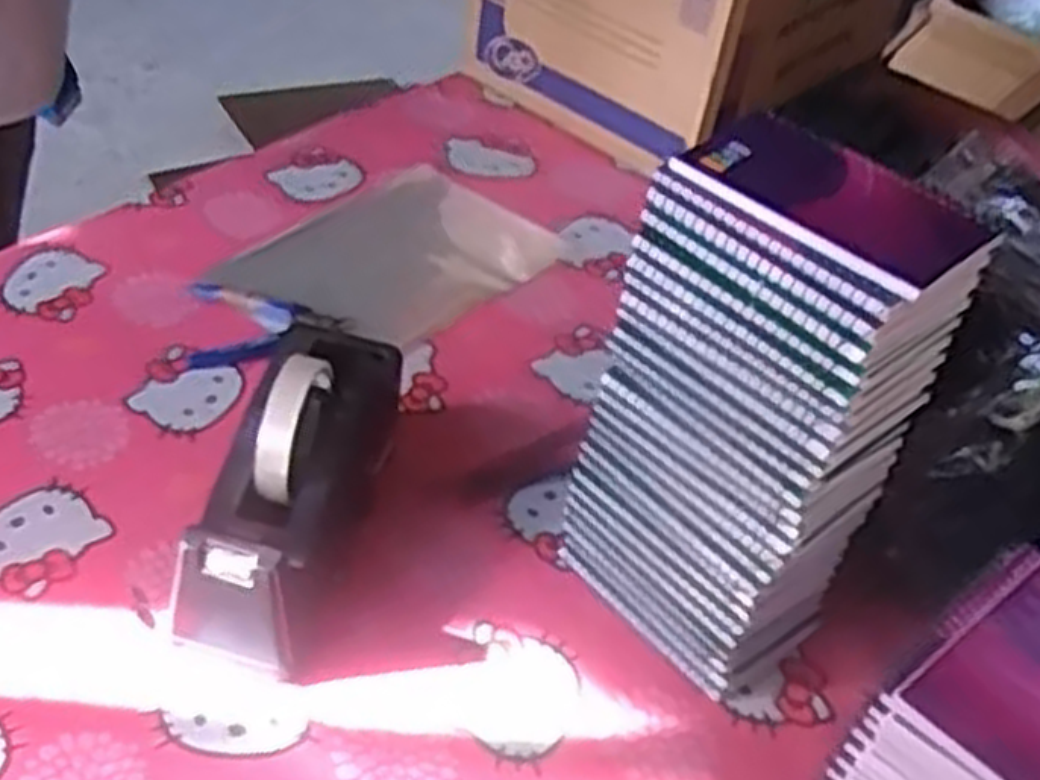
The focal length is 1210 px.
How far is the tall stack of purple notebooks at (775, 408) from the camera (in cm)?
65.3
